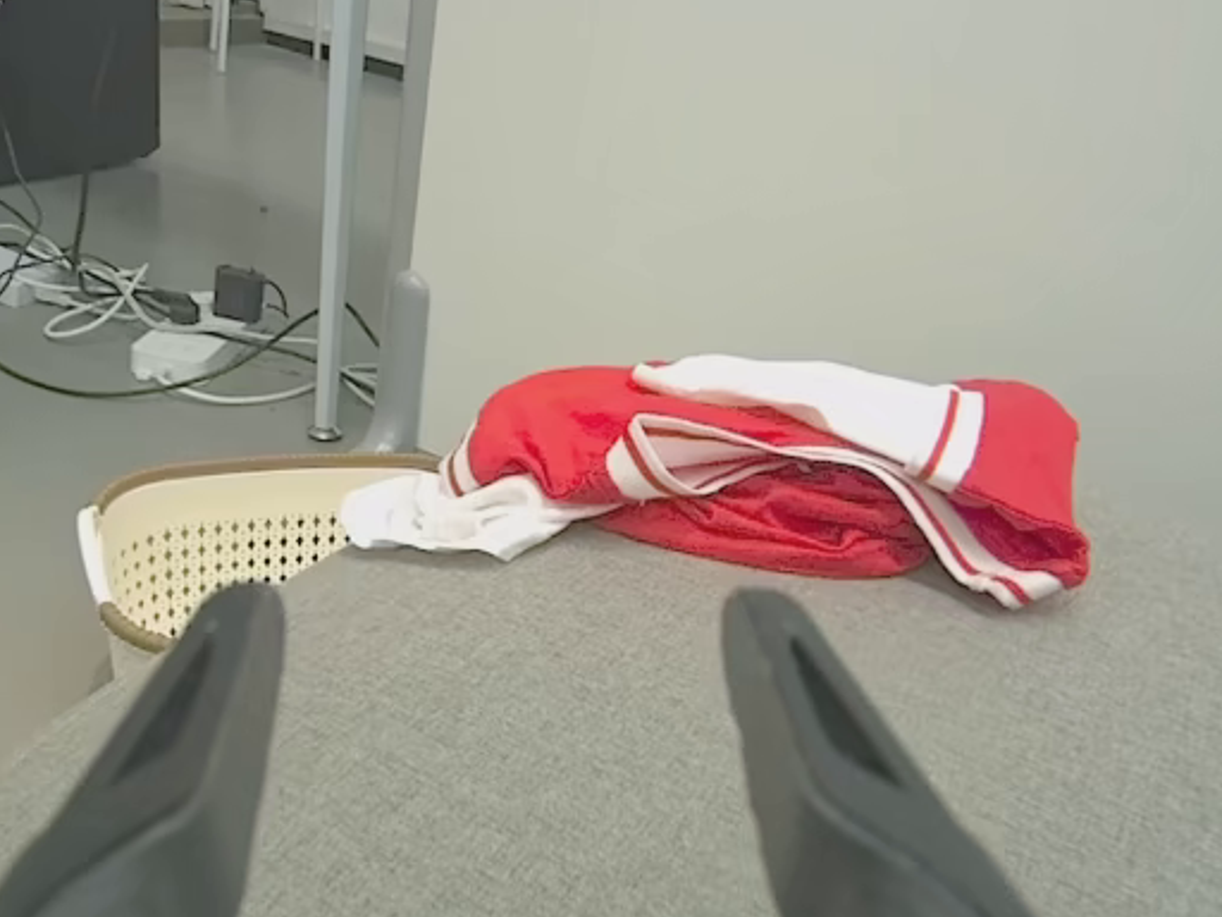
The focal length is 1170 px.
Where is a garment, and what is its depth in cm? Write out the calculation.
Position in the image: (774, 462)
Edge pixels: (459, 443), (1072, 499)
Span in pixels = √((1072 − 459)² + (499 − 443)²) = 616 px
True span ≈ 21.2 cm
Depth = focal length × true span ÷ span in pixels = 1170 × 21.2 ÷ 616 = 40.3 cm
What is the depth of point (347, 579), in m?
0.396
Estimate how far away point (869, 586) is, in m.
0.396
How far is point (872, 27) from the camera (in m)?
0.768
